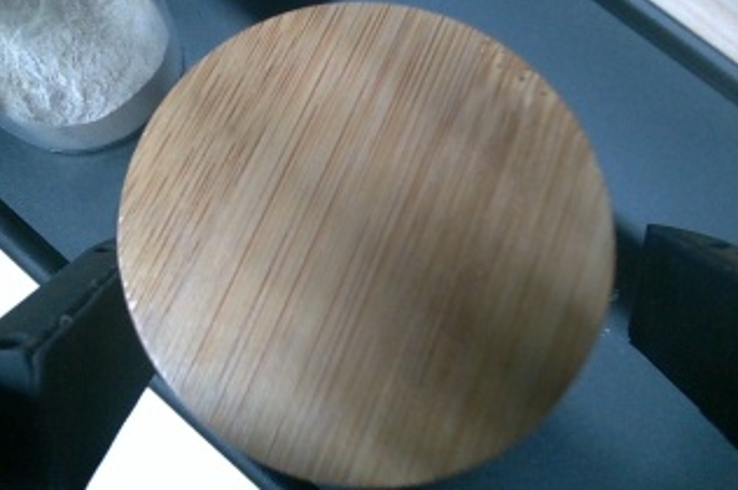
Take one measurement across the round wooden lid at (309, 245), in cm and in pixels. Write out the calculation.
Actual size ≈ 6.8 cm
Opposite edges: (120, 245), (613, 245)
Size in the image = 613 − 120 = 493 px
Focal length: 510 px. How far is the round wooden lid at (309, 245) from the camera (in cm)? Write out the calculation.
Distance = focal length × actual size / size in the image = 510 × 6.8 / 493 = 7.0 cm
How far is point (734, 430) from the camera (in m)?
0.072
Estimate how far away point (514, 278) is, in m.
0.069
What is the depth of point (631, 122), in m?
0.173
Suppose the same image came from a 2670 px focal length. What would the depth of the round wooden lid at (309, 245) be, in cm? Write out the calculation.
Distance = focal length × actual size / size in the image = 2670 × 6.8 / 493 = 36.8 cm
